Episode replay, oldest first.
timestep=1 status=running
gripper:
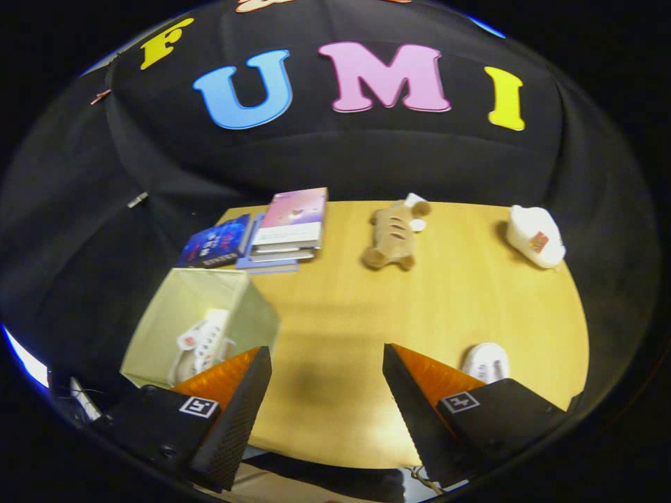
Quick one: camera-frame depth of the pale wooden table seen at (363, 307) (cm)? 44.0
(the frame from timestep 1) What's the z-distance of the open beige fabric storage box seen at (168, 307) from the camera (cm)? 34.8
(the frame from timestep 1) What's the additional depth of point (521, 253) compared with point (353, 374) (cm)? 10.5
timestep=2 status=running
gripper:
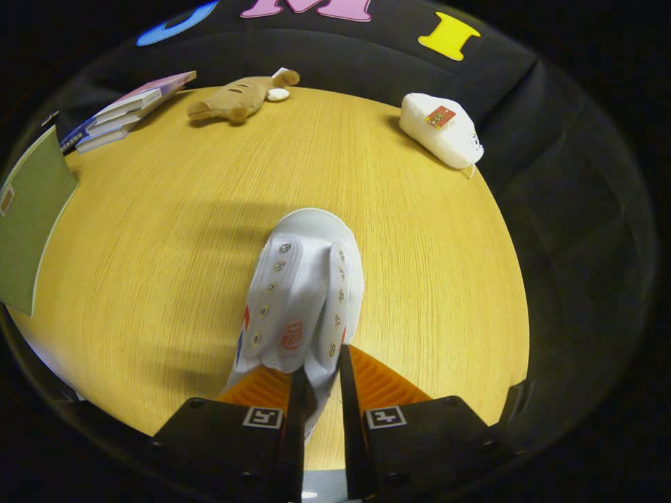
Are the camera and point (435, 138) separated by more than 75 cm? No.
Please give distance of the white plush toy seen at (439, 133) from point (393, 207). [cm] 19.2
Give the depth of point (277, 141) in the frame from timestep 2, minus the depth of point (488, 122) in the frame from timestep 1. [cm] -17.7
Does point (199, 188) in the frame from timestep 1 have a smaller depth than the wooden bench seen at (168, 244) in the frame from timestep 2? No.
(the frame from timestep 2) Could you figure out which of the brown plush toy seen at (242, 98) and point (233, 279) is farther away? brown plush toy seen at (242, 98)
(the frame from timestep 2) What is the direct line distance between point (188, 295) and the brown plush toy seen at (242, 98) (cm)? 35.7
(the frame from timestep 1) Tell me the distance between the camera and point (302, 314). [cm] 45.1
